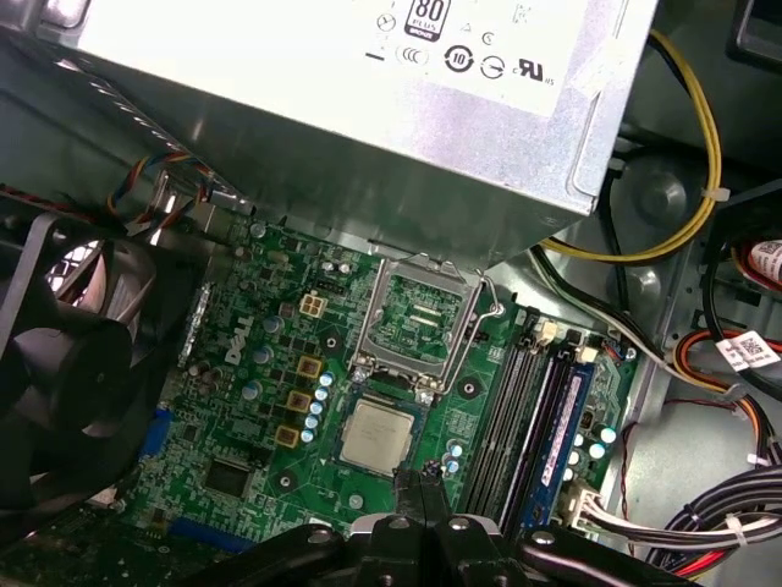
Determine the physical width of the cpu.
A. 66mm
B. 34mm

B

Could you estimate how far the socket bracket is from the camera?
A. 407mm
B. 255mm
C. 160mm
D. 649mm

B

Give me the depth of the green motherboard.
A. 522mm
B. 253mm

B

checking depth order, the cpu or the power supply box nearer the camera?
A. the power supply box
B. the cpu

A

